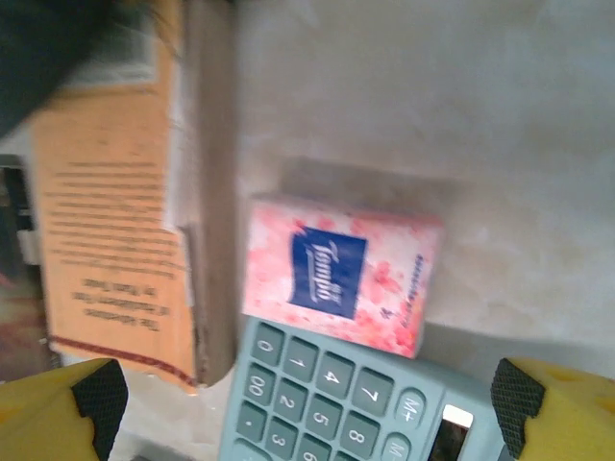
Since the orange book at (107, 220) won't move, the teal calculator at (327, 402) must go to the left in the image to meet it.
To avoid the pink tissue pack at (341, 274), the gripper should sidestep left.
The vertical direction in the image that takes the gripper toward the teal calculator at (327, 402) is down.
